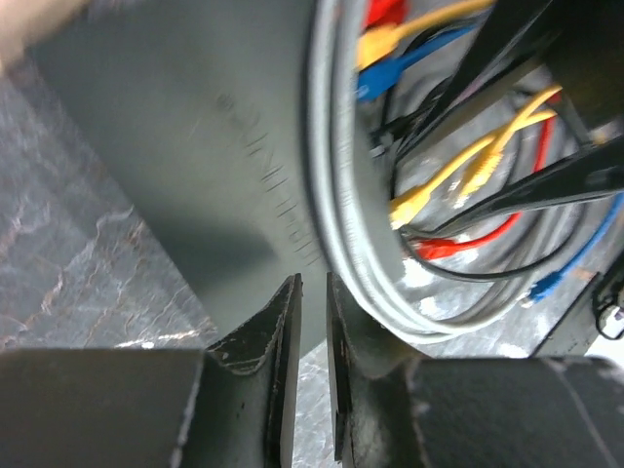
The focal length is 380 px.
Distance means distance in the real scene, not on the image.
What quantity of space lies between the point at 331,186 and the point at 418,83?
0.331 ft

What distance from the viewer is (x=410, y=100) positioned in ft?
0.707

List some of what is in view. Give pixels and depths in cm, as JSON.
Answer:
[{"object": "switch", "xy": [196, 166], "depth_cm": 14.5}]

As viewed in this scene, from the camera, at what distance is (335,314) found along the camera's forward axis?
10.8 centimetres

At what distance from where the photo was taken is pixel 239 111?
5.63 inches

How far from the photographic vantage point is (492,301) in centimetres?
32.3

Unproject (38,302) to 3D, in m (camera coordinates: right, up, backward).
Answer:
(-0.105, -0.025, -0.142)

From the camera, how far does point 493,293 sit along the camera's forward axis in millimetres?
327

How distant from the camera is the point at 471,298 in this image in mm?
316

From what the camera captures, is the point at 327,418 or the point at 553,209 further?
the point at 553,209

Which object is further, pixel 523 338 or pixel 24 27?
pixel 523 338

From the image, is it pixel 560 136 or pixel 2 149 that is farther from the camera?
pixel 560 136

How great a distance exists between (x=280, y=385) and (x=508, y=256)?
0.310 m

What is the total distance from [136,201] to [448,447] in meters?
0.145

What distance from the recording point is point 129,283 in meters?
0.158

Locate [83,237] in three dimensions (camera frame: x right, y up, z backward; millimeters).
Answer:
(-89, -1, -144)

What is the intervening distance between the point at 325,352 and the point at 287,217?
0.109 metres

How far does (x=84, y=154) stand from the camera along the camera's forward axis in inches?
5.37
